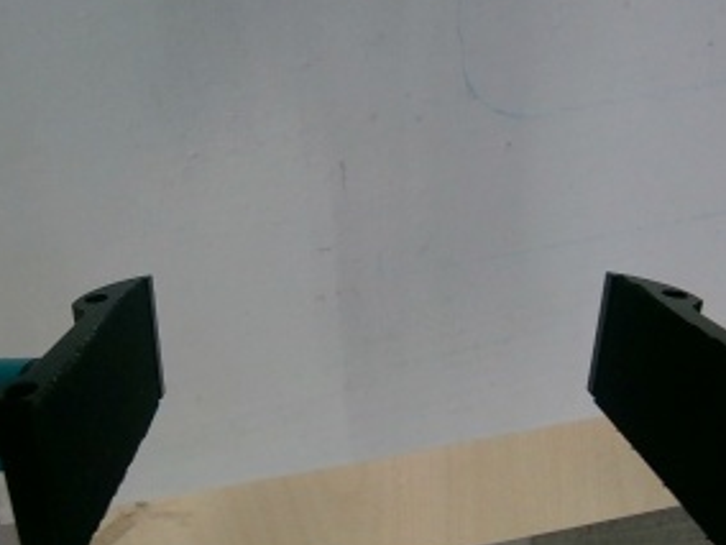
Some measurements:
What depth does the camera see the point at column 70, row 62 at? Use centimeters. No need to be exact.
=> Roughly 23cm
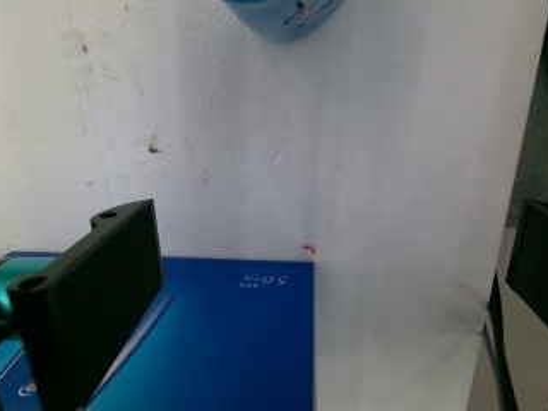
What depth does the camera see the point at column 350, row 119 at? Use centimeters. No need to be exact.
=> Roughly 25cm
